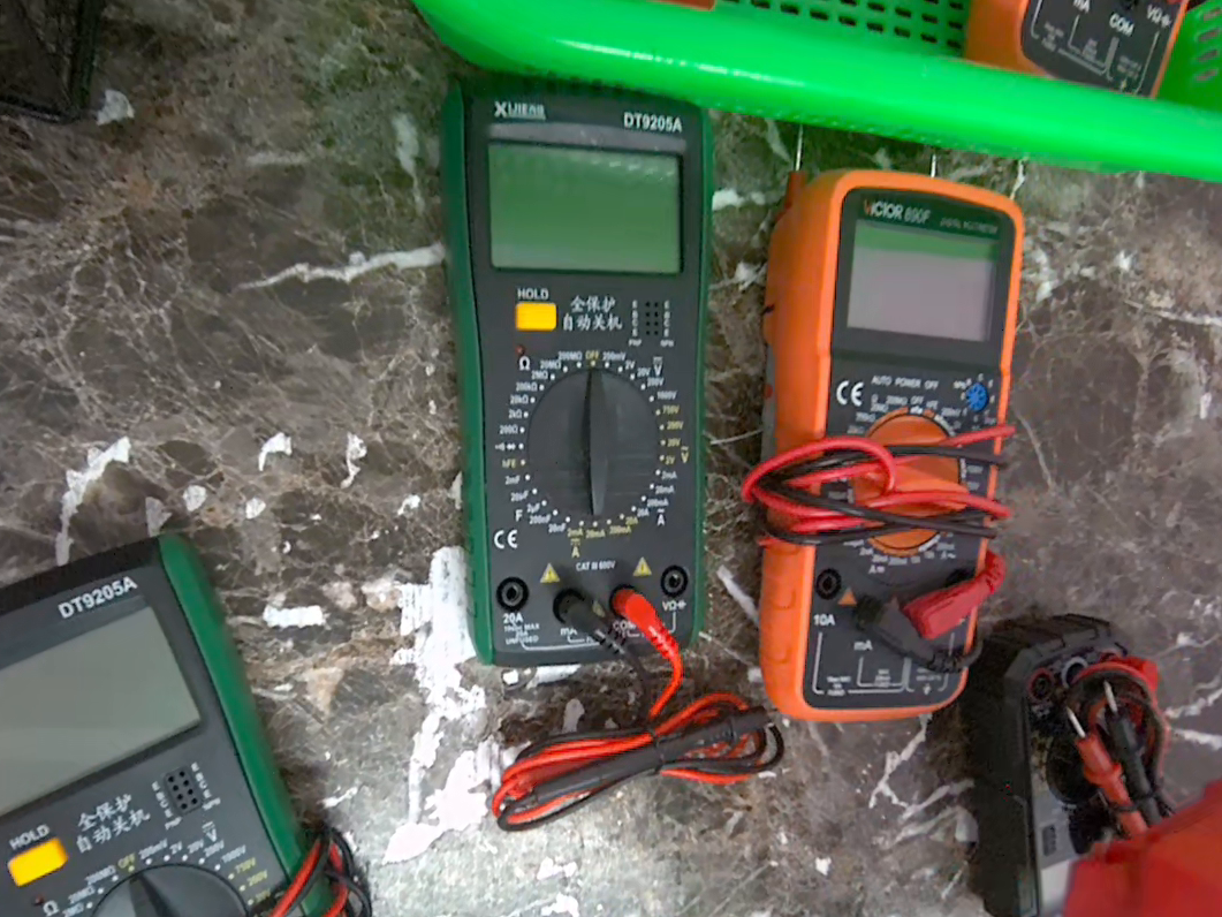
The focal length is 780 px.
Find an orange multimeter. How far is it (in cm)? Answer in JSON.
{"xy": [892, 278], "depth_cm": 25.3}
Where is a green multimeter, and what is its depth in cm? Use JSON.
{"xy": [577, 176], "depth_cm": 24.0}
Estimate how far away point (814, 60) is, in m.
0.181
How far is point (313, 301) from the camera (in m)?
0.246
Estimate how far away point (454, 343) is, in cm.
25.9
